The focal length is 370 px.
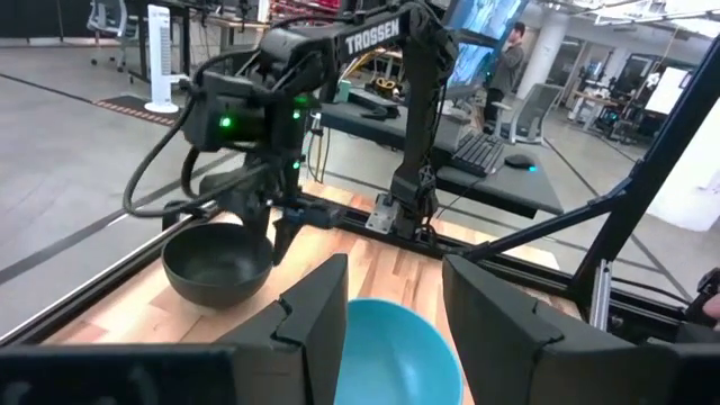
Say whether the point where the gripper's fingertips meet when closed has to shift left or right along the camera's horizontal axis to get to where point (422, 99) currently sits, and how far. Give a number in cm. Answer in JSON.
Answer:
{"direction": "right", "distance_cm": 8.5}

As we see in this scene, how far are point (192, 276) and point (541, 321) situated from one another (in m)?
0.55

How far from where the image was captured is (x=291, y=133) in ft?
1.33

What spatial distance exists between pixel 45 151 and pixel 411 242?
2934 millimetres

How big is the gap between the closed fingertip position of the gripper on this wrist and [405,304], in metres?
0.52

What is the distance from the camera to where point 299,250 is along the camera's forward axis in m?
0.67

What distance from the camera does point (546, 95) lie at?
3702 mm

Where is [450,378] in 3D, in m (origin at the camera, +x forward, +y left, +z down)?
(0.361, -0.087, 0.172)

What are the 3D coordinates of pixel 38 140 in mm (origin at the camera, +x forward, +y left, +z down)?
(2603, 2345, -475)

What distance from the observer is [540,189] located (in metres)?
1.07

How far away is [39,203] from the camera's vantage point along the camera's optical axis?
6.618 ft

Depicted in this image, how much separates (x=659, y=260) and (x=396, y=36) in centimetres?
346.6

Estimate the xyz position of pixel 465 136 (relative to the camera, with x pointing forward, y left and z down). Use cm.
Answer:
(129.5, -36.2, -24.6)

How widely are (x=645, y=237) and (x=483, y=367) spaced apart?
161.07 inches

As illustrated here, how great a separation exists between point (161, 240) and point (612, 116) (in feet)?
17.82

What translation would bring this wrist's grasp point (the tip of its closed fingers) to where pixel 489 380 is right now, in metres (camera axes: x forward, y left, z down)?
(-0.034, -0.016, 0.017)

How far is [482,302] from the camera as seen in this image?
0.08 metres

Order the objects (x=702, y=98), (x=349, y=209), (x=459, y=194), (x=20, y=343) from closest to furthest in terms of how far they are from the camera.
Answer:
(x=20, y=343), (x=702, y=98), (x=349, y=209), (x=459, y=194)

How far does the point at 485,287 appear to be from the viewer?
0.265 feet

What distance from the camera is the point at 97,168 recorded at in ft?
8.08

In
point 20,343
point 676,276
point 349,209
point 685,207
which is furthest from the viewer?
point 685,207

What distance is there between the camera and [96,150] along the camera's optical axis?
2656 mm

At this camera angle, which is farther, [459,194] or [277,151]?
[459,194]

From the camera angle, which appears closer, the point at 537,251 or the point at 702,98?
the point at 702,98

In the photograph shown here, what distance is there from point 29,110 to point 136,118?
2.488 ft

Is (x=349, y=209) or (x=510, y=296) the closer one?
(x=510, y=296)

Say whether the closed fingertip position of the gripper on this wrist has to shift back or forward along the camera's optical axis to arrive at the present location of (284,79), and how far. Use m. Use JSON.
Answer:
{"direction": "forward", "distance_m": 0.265}
